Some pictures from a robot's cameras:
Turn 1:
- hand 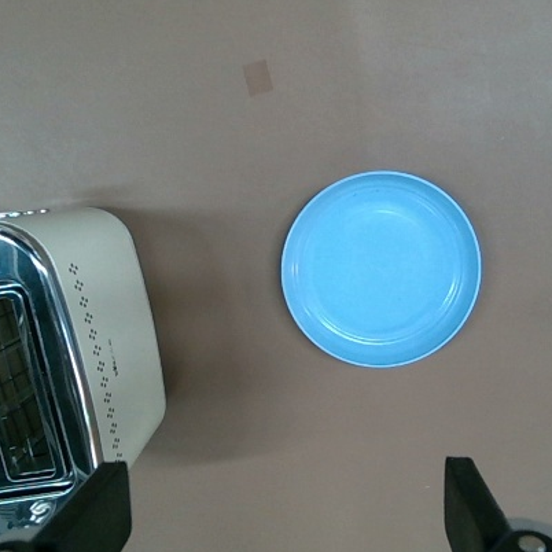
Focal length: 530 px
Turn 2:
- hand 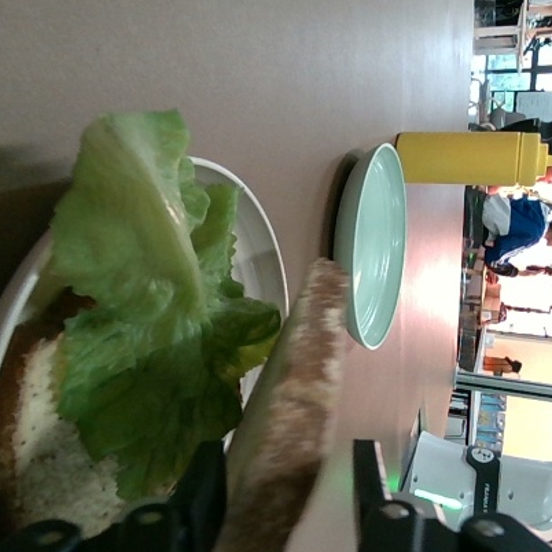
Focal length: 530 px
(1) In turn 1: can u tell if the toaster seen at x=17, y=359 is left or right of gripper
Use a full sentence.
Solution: To bring the tool in line with the toaster seen at x=17, y=359, nudge it left.
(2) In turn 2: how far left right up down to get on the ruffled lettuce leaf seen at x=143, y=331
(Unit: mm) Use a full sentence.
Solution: The alignment correction needed for the ruffled lettuce leaf seen at x=143, y=331 in the tool frame is 53 millimeters to the left and 38 millimeters up.
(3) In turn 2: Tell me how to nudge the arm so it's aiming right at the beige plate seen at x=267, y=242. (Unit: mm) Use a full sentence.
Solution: To aim the arm at the beige plate seen at x=267, y=242, jog it 21 millimeters to the left and 65 millimeters up.
